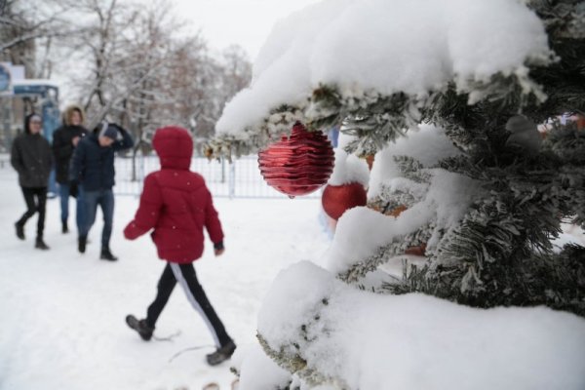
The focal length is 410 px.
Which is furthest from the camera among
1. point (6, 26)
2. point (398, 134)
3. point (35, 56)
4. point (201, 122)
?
point (201, 122)

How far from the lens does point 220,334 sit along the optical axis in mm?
3463

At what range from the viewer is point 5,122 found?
15633 mm

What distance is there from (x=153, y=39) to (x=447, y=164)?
16468 mm

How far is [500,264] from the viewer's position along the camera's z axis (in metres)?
0.81

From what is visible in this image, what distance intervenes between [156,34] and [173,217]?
554 inches

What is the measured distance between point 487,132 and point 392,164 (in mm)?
261

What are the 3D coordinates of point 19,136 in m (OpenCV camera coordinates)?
(-4.50, -0.96, 6.71)

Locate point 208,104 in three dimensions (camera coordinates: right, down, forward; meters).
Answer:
(-6.78, -7.25, 32.62)

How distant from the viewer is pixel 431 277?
0.92 metres

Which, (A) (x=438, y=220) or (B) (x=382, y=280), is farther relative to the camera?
(B) (x=382, y=280)

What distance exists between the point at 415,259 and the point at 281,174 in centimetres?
69

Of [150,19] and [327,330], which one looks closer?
[327,330]

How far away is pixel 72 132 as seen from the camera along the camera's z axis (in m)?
6.86

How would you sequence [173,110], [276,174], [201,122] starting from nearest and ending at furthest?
[276,174]
[173,110]
[201,122]

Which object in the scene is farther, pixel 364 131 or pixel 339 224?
pixel 339 224

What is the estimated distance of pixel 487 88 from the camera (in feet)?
1.66

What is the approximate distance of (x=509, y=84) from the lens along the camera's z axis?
0.50m

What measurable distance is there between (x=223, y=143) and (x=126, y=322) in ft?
12.5

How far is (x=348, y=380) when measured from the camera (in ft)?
2.43

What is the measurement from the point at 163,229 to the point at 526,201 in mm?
3150

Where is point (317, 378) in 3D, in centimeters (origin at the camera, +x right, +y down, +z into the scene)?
(5, 36, 79)

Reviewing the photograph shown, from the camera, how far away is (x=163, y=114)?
2369 centimetres
